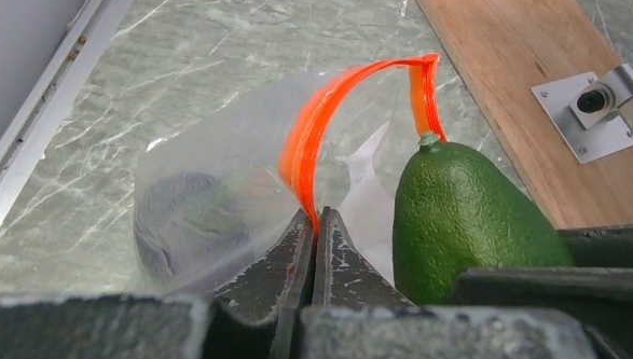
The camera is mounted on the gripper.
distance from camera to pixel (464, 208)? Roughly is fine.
5 in

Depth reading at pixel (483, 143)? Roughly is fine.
19 in

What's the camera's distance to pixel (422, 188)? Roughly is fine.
5 in

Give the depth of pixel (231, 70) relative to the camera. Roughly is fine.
18 in

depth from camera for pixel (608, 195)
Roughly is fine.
18 in

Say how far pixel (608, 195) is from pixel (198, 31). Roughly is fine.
18 in

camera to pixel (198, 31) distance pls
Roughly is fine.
19 in

